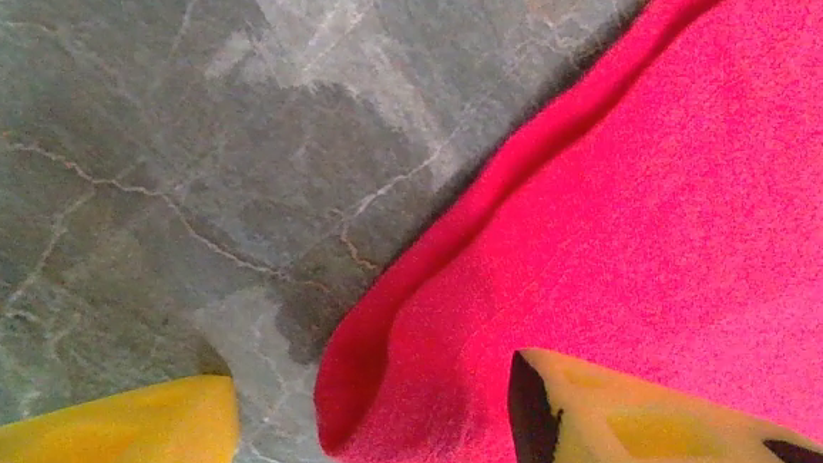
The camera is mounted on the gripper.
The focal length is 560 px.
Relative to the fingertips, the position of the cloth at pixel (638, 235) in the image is higher.
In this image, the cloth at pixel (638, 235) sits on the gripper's right.
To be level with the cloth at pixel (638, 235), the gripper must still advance 2.3 centimetres.
